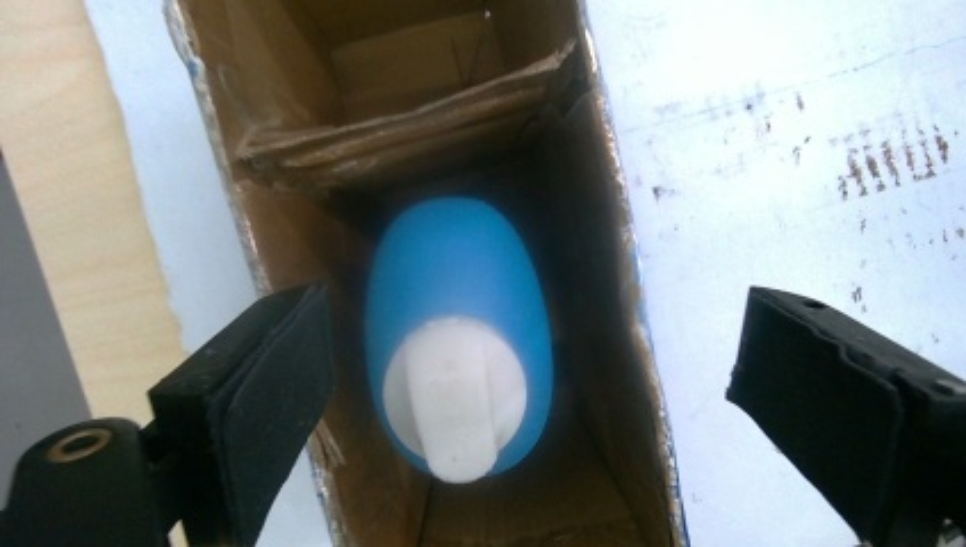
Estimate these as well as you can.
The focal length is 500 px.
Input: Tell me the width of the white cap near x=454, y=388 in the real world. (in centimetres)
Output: 3.2 cm
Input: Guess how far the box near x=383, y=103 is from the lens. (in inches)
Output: 11.4 in
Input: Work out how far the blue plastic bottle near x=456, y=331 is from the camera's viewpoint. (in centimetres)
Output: 11.3 cm
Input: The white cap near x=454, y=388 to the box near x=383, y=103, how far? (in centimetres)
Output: 22.8 cm
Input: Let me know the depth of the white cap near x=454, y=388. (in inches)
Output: 4.2 in
